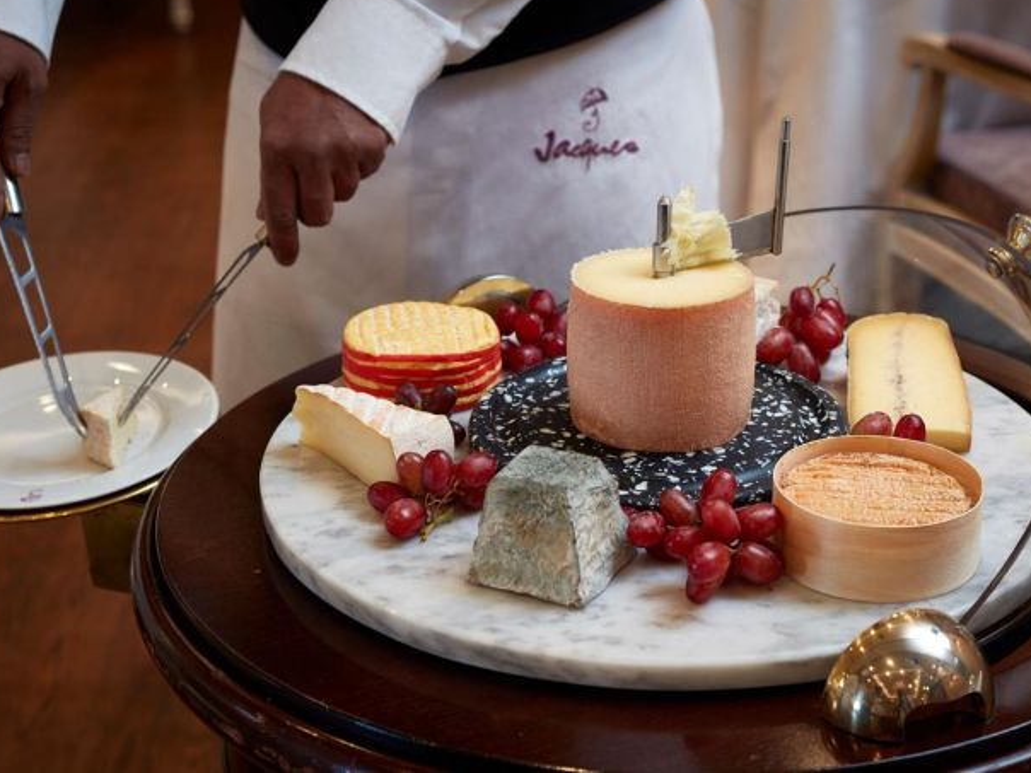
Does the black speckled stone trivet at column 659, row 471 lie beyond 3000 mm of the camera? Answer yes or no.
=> no
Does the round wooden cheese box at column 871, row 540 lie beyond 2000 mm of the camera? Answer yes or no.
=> no
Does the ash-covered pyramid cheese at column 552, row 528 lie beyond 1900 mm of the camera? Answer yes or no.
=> no
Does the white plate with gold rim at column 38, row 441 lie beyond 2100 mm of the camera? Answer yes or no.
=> no
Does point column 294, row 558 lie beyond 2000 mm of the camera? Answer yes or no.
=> no
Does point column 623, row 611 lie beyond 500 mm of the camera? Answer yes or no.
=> yes
